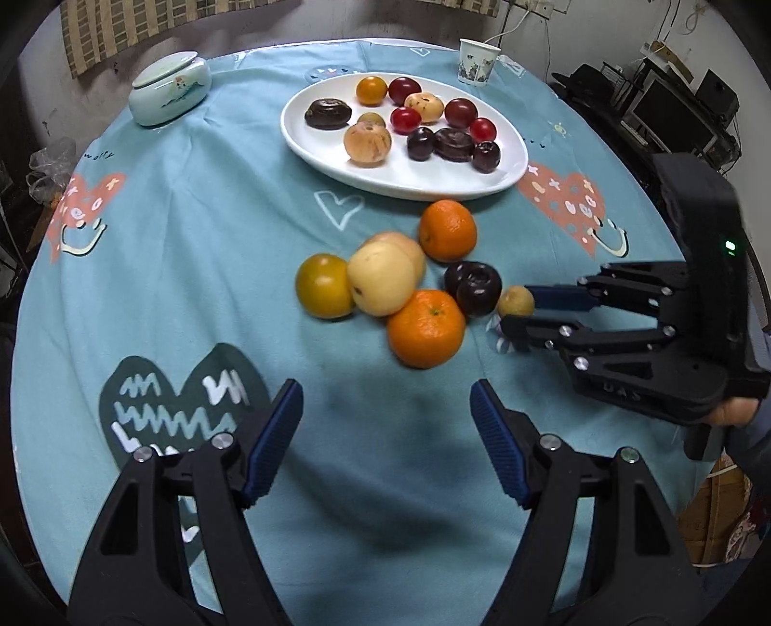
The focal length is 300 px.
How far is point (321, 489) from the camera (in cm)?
14.0
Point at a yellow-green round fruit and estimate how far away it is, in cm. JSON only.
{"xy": [323, 286], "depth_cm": 16.4}
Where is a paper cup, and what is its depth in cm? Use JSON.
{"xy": [477, 60], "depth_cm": 34.7}
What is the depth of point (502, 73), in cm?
44.6
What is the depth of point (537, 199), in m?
0.267
